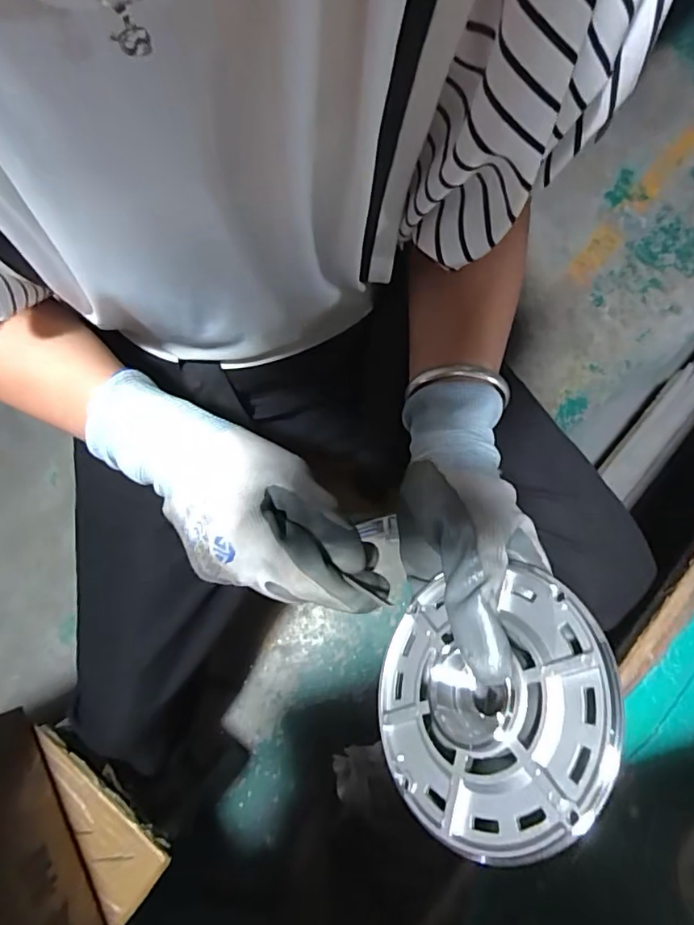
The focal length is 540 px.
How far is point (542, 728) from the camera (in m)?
0.213
